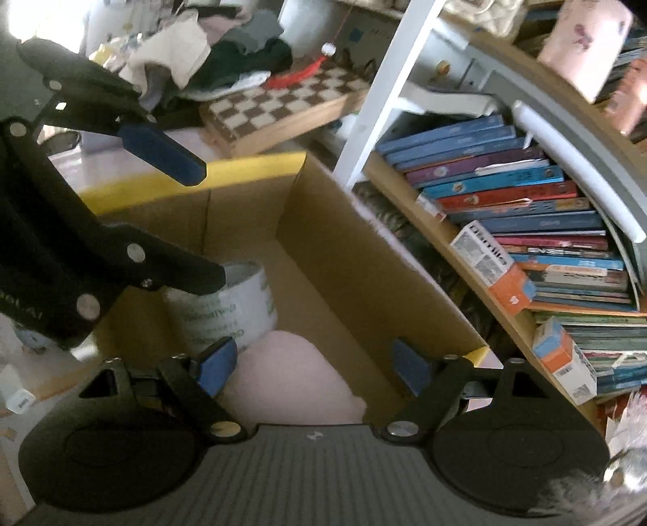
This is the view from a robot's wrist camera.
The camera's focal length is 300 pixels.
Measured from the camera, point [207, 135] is forty-six centimetres away.
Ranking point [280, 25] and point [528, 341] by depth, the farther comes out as point [280, 25].
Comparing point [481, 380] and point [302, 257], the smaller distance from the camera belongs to point [481, 380].
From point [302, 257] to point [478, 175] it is thirty centimetres.
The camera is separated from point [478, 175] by thirty-nine centimetres.
